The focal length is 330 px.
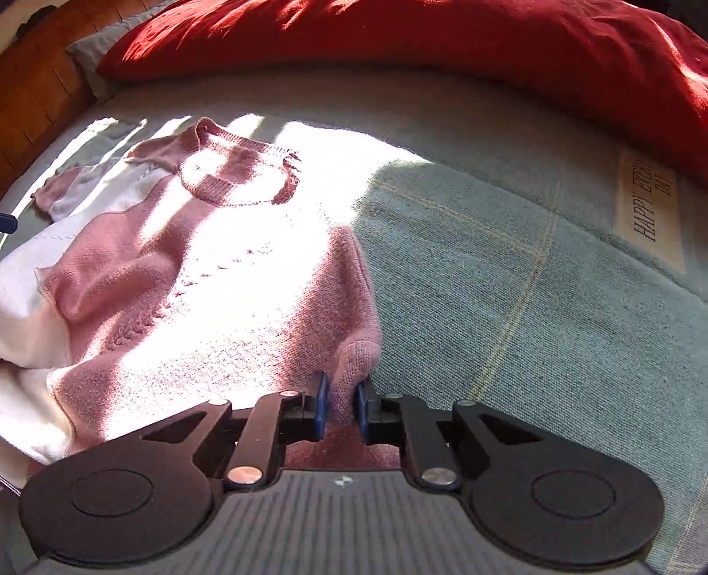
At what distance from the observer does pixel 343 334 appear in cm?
16.0

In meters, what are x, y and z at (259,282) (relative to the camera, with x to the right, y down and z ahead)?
(-0.051, -0.014, 0.197)

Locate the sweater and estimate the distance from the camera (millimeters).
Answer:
[199,266], 212 millimeters

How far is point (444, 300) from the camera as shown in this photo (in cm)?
18.3

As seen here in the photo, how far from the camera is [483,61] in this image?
0.838 feet

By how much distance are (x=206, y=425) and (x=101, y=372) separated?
5.68 inches

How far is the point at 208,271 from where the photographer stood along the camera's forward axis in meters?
0.208

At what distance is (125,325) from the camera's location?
0.206 meters

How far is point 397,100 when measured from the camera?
0.963 ft

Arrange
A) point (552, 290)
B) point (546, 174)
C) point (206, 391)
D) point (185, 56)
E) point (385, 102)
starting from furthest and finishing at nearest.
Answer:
point (185, 56) > point (385, 102) > point (546, 174) > point (552, 290) > point (206, 391)

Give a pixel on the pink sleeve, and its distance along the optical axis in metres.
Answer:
(354, 354), 0.135 metres

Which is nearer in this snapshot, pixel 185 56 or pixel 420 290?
pixel 420 290

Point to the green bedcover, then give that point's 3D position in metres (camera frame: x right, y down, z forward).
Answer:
(509, 288), at (0.100, -0.010, 0.179)

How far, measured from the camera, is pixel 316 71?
0.376 m

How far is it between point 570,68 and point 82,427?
491 millimetres

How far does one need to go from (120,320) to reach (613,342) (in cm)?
33.7

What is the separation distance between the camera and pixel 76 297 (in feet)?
0.704

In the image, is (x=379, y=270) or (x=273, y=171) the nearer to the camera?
(x=379, y=270)

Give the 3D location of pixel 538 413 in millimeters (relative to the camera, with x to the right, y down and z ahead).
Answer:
(101, 56, 142)

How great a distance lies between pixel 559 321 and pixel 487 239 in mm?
71

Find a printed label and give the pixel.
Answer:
[648,208]
